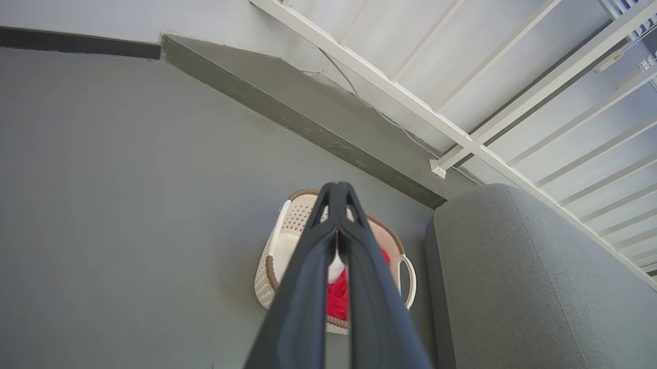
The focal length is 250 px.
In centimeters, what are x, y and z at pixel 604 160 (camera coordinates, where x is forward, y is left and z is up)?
(92.8, -109.2, 6.3)

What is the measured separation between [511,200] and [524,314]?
265 mm

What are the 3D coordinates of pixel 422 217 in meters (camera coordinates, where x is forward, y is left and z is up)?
(0.911, -0.348, -0.151)

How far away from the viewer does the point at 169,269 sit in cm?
42.4

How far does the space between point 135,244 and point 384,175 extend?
2.357ft

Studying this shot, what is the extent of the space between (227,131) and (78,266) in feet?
1.36

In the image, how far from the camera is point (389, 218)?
80.9cm

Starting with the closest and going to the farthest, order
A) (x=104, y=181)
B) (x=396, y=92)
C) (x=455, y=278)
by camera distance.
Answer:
(x=104, y=181)
(x=455, y=278)
(x=396, y=92)

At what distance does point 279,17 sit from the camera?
2.294 feet

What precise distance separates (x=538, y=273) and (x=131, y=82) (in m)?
0.99

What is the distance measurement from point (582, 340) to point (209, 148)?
0.81m

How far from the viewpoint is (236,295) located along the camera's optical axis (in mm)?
456

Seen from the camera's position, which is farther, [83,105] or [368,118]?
[368,118]

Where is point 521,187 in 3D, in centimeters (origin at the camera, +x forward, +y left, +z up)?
(101.5, -80.6, -4.6)

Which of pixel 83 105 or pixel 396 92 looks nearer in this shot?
pixel 83 105

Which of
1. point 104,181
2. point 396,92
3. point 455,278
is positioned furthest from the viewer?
point 396,92

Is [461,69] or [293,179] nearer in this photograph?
[293,179]

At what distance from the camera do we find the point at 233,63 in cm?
73.2

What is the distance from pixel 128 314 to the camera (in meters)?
0.36

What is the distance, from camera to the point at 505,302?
46.7 centimetres

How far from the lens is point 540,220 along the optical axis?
0.55m

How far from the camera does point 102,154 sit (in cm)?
47.3

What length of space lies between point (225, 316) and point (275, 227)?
18.6cm
